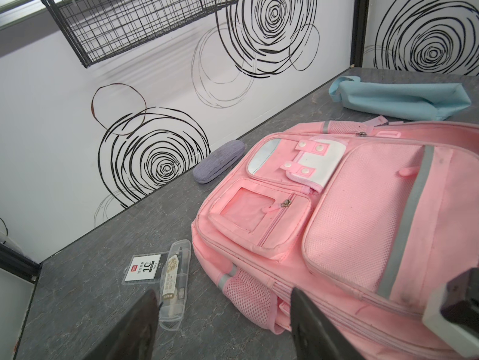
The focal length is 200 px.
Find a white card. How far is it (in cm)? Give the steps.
Location: (143, 267)
Opposite edges: (141, 255), (143, 279)
Size in the image = sqrt((143 - 141)^2 + (279 - 255)^2) = 24 px
Physical size: about 4.6 cm
Depth = focal length * physical size / size in the image = 200 * 4.6 / 24 = 38.3 cm
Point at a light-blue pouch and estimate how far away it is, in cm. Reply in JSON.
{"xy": [412, 101], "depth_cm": 43.4}
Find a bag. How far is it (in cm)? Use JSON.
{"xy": [356, 212], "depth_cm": 23.0}
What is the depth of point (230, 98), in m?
0.610
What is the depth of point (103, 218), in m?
0.593
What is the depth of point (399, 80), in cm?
56.1
